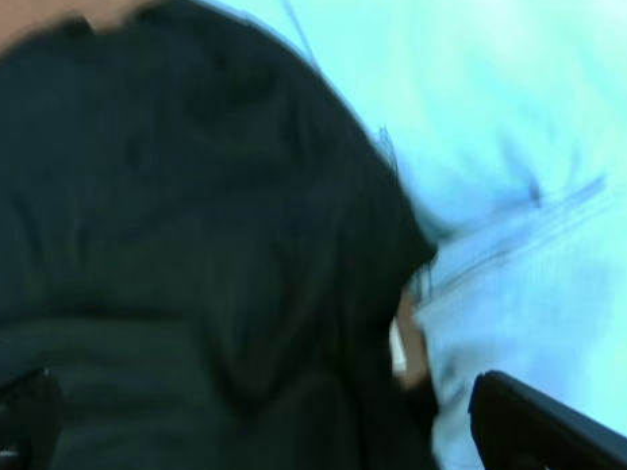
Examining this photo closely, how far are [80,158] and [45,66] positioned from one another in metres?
0.06

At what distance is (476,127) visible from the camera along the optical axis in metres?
0.21

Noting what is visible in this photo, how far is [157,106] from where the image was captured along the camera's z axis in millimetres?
241

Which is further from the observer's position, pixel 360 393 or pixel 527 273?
pixel 360 393

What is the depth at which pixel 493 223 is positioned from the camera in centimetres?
20.5

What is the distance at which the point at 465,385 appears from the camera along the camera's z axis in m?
0.21

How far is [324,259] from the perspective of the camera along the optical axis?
230 millimetres

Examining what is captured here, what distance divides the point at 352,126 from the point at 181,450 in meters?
0.20

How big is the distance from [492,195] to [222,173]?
13.5 cm

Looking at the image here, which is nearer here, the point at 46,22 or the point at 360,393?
the point at 360,393

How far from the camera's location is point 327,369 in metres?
0.23

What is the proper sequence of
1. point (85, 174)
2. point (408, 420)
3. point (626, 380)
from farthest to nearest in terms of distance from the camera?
point (85, 174) → point (408, 420) → point (626, 380)

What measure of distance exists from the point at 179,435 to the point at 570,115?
0.819ft

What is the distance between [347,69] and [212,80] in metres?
0.07

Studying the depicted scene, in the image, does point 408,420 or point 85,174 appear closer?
point 408,420

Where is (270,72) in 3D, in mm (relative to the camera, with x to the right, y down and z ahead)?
(-23, -86, 230)

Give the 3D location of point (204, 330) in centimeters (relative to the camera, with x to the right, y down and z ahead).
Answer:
(-6.0, 5.3, 23.7)

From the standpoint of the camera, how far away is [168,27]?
0.24 m

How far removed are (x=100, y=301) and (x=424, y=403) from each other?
0.606ft

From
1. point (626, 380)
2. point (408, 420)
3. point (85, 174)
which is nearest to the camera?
point (626, 380)

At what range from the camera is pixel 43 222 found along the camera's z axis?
0.811ft

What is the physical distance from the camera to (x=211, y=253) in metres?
0.24

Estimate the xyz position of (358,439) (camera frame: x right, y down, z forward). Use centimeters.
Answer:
(2.3, 10.5, 22.8)
